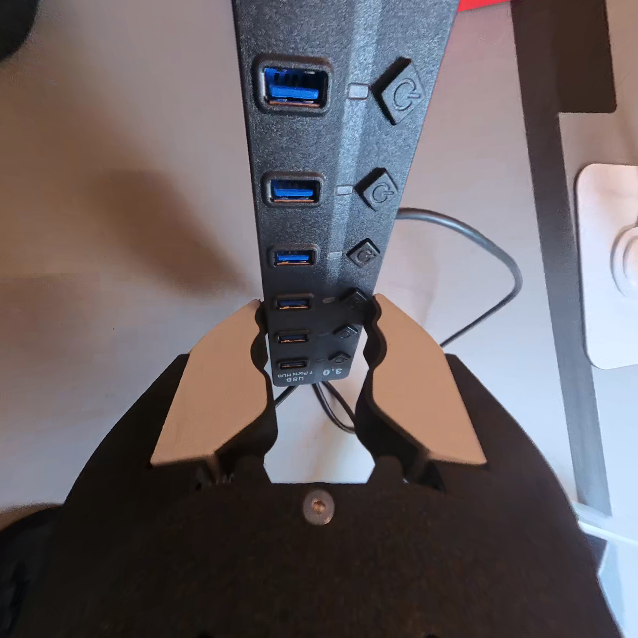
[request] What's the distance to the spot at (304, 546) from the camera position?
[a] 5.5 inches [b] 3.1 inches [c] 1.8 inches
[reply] [c]
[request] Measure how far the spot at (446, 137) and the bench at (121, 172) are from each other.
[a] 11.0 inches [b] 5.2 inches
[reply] [a]
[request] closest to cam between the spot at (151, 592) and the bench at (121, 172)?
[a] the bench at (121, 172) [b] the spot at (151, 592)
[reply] [b]
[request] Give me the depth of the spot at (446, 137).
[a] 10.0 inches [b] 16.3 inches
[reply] [a]
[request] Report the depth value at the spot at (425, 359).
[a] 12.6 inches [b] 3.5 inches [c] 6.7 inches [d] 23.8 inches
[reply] [b]
